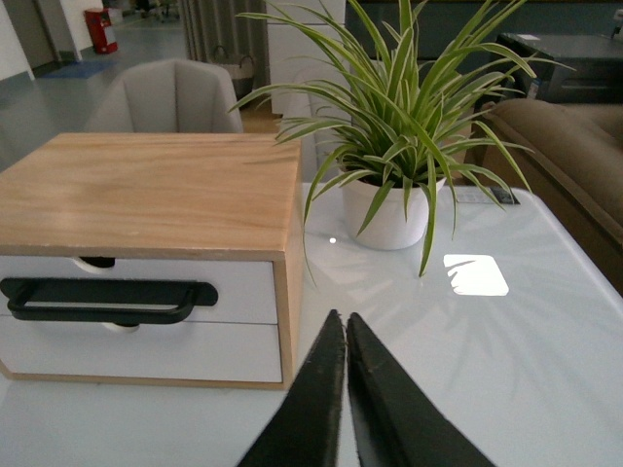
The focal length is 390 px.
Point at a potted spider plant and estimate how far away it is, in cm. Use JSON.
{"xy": [403, 133], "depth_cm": 55.1}
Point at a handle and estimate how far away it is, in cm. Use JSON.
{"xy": [59, 294], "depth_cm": 35.1}
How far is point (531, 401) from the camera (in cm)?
44.7
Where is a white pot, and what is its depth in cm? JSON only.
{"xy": [387, 233], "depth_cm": 64.0}
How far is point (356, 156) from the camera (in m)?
0.594
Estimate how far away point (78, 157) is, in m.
0.495
